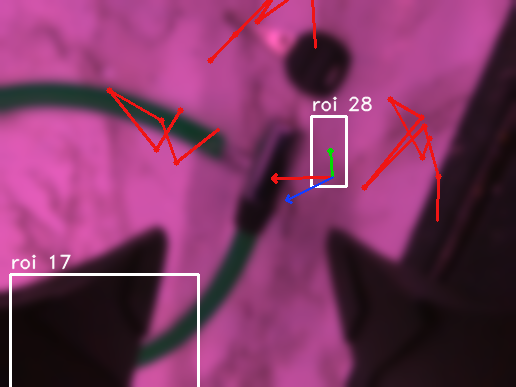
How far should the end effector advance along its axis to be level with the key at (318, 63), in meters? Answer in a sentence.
The key at (318, 63) is 0.059 meters ahead.
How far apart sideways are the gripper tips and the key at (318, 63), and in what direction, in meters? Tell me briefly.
About 0.033 meters right, I think.
